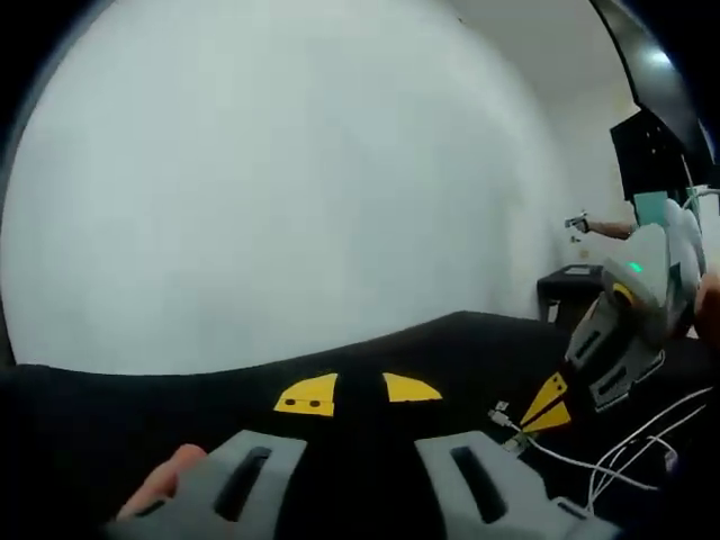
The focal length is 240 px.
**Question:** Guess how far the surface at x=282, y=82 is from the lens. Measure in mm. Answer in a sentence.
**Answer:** The estimated depth of the surface at x=282, y=82 from the camera is 314 mm.

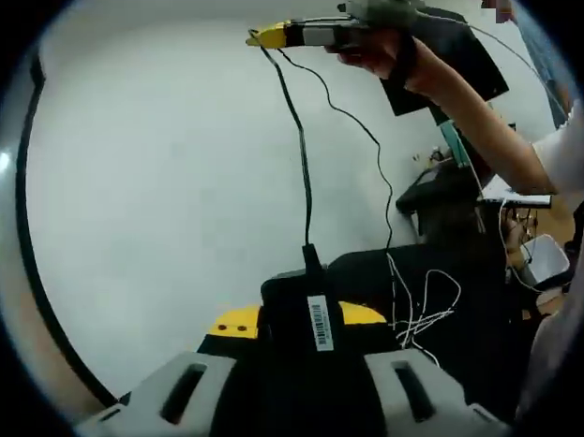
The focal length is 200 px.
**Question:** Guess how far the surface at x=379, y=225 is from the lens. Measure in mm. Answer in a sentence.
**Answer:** The estimated depth of the surface at x=379, y=225 from the camera is 1132 mm.

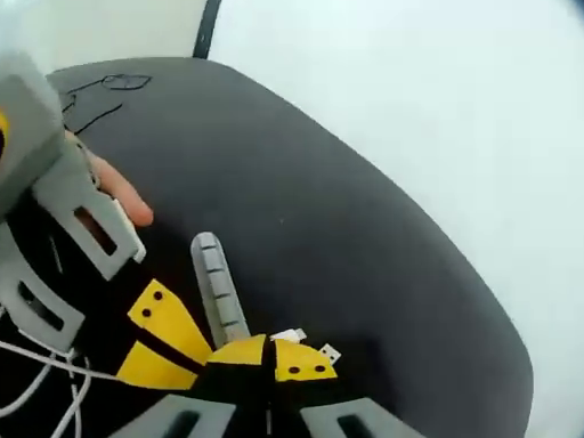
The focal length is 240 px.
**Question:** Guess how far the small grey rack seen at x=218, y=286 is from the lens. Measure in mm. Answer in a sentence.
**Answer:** The estimated depth of the small grey rack seen at x=218, y=286 from the camera is 124 mm.

